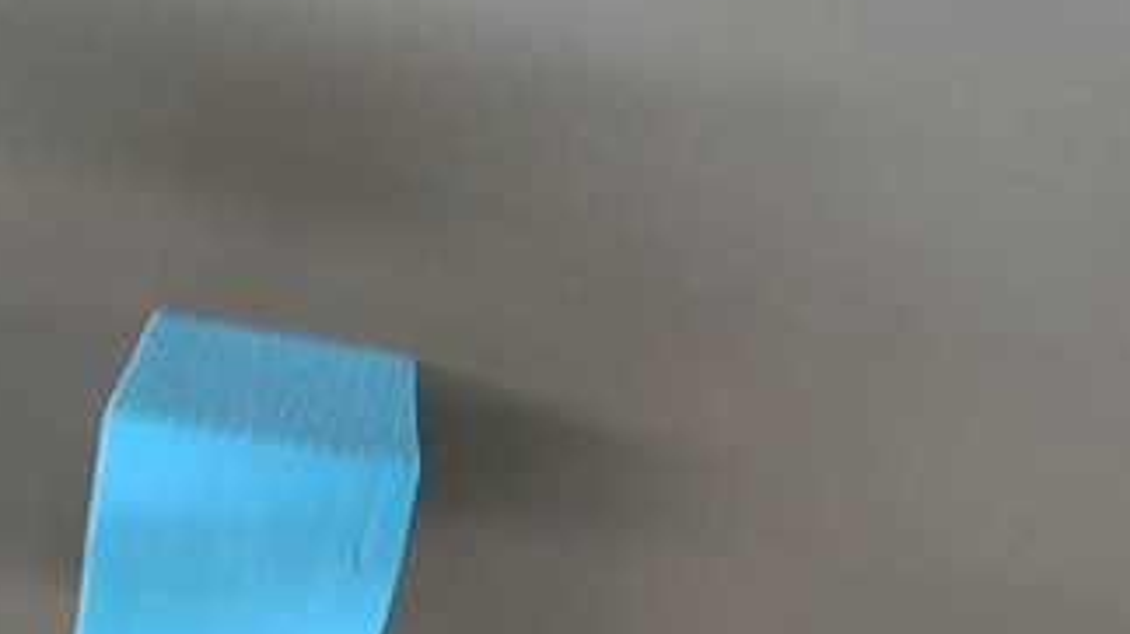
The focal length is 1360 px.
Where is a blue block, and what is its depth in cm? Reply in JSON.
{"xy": [260, 450], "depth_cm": 24.8}
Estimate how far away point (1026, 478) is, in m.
0.327
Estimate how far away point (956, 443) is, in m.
0.324
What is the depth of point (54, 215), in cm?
29.5
